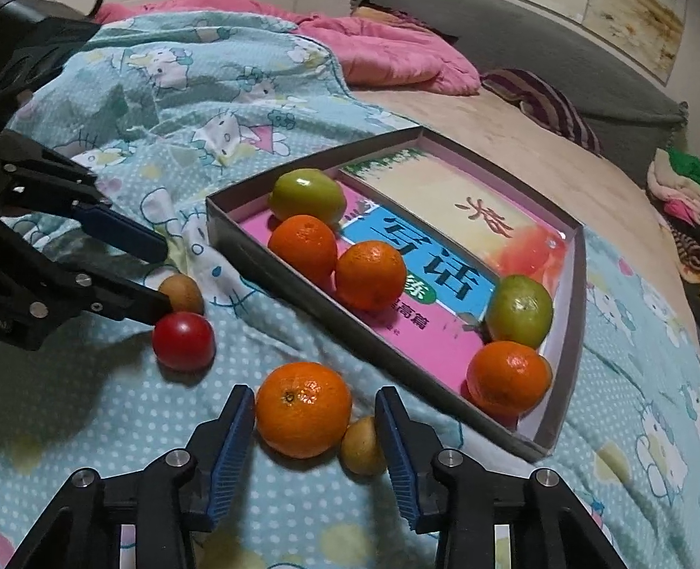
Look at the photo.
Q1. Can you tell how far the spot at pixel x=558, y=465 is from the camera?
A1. 13.6 cm

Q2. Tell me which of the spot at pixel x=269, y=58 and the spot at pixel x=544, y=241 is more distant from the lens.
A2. The spot at pixel x=269, y=58

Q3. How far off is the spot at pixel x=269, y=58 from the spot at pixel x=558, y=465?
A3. 55.5 cm

